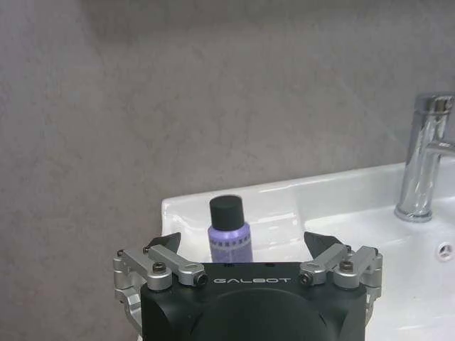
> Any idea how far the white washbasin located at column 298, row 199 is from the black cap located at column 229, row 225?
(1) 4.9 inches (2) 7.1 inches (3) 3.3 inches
(2)
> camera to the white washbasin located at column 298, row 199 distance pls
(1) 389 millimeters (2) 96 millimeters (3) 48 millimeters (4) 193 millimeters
(1)
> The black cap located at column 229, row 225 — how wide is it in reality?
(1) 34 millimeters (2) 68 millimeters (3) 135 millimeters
(1)
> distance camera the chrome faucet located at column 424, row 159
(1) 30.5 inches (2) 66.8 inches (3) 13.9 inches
(3)
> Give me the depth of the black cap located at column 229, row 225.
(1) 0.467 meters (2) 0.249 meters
(2)
